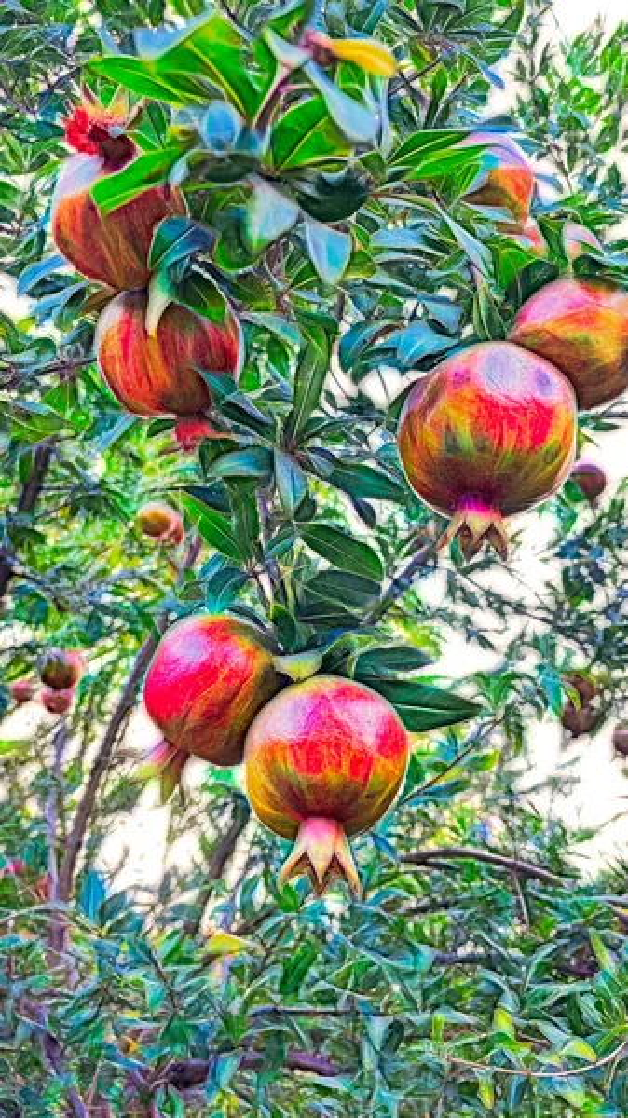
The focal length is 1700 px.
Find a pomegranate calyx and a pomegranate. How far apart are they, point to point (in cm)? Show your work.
Pomegranate calyx: pixel (321, 856), depth ≈ 79.7 cm
Pomegranate: pixel (487, 440), depth ≈ 82.2 cm
Offset in the image plane ≈ 21.2 cm
Depth offset = 82.2 - 79.7 = 2.5 cm
Total distance = √(offset in the image plane² + depth offset²) = √(21.2² + 2.5²) = 21.3 cm
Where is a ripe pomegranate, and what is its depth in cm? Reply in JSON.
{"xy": [325, 772], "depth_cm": 79.2}
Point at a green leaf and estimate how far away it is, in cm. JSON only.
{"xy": [308, 381], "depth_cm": 86.4}
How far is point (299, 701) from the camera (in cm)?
80.5
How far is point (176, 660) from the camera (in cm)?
84.5
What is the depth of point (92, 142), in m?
0.837
